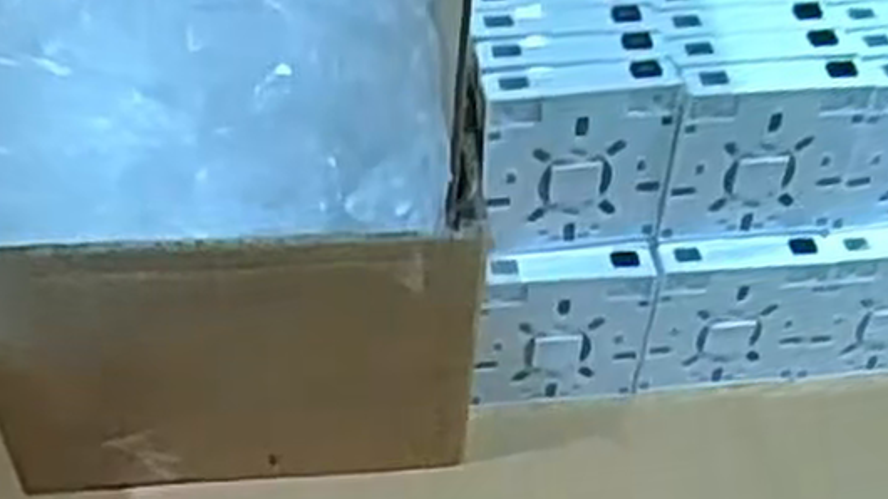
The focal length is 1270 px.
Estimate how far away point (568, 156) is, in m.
0.560
